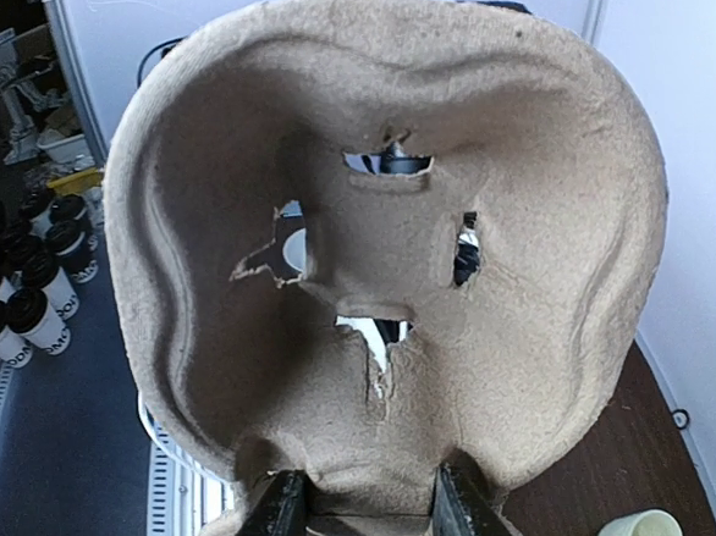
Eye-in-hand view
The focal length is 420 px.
Q1. Say the depth of pixel 109,292. Report lengths in centimeters. Reply in plain English.
A1. From the lens, pixel 109,292 is about 71.2 cm away.

Q2. Guess how far pixel 429,497 is from the lens. Report lengths in centimeters. Reply in plain English.
A2. Pixel 429,497 lies at roughly 8.6 cm from the camera.

Q3. Camera distance of pixel 403,420 in centimeters? Reply in plain English.
A3. Pixel 403,420 has a depth from the camera of 9.3 cm.

